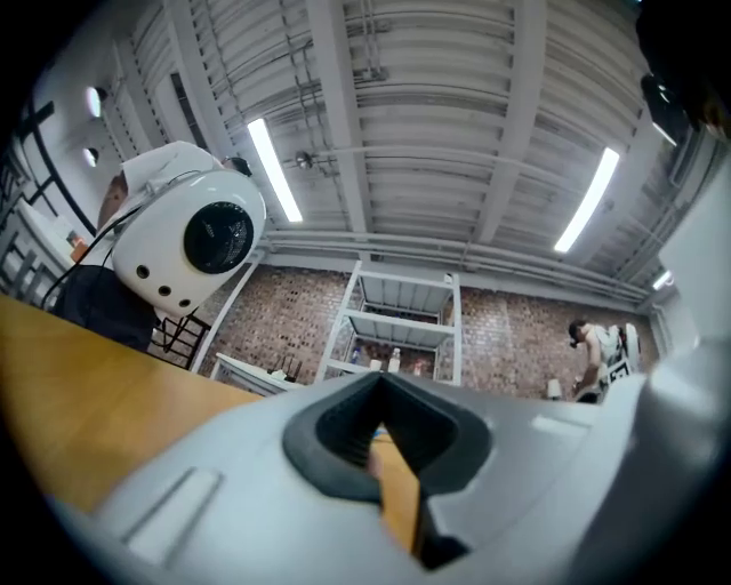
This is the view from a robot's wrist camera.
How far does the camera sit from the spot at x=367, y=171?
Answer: about 1.760 m
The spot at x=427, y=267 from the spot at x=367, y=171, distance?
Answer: about 1.501 m
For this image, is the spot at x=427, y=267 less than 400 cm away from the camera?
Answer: yes
